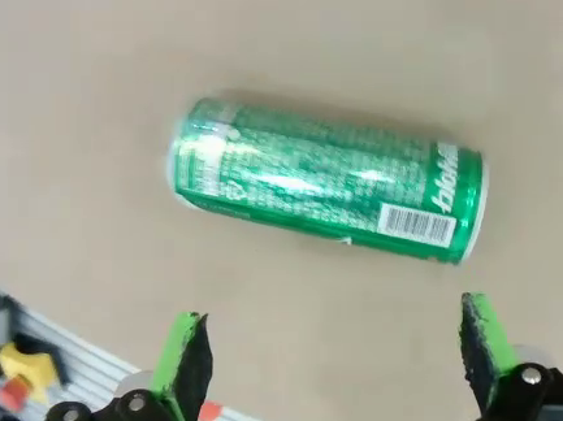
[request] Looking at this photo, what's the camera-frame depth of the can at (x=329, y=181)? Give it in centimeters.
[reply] Depth: 18.4 cm.
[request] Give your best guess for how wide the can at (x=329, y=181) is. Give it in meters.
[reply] I'd estimate 0.050 m.
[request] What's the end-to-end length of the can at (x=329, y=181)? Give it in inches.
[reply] 5.2 in.
